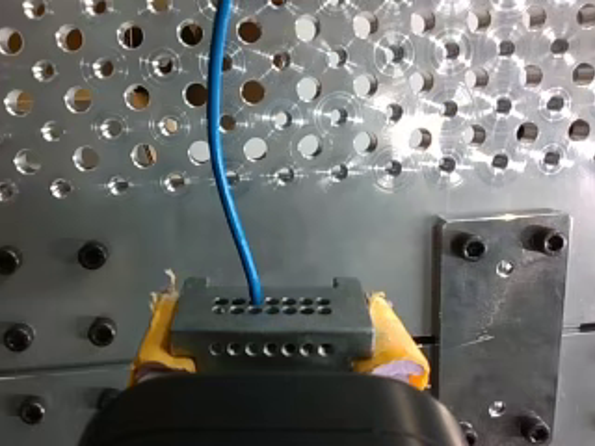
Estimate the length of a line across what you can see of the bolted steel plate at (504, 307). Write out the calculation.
Real size ≈ 5.1 cm
Edges: (432, 326), (561, 328)
Apparent size = √((561 - 432)² + (328 - 326)²) = 129 px
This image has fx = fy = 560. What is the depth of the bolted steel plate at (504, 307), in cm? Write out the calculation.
Distance = focal length · real size / apparent size = 560 · 5.1 / 129 = 22.1 cm
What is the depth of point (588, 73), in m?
0.20
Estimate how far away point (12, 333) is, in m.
0.21
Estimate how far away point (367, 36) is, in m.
0.20
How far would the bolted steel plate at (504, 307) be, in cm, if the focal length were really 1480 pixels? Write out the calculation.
Distance = focal length · real size / apparent size = 1480 · 5.1 / 129 = 58.5 cm
